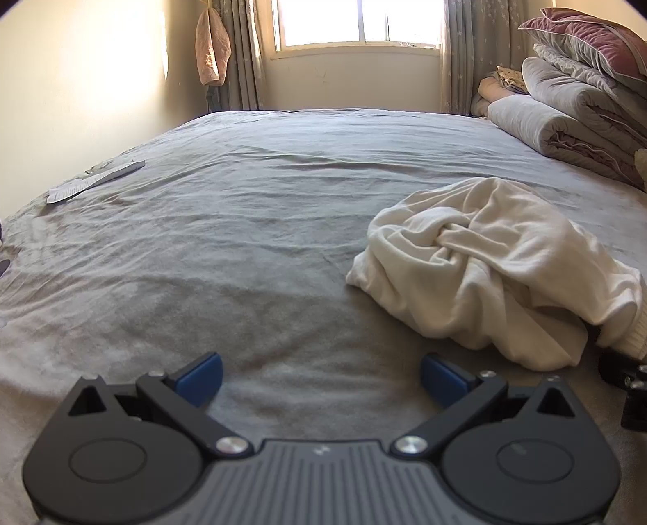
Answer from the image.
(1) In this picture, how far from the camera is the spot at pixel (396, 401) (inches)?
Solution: The spot at pixel (396, 401) sits about 4.8 in away.
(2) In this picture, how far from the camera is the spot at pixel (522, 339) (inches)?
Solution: The spot at pixel (522, 339) sits about 5.2 in away.
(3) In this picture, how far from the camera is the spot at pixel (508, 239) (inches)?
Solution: The spot at pixel (508, 239) sits about 6.6 in away.
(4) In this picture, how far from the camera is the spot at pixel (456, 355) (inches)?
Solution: The spot at pixel (456, 355) sits about 5.7 in away.
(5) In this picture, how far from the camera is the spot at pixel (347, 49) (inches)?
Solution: The spot at pixel (347, 49) sits about 79.9 in away.
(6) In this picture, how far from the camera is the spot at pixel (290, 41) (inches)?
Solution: The spot at pixel (290, 41) sits about 83.4 in away.
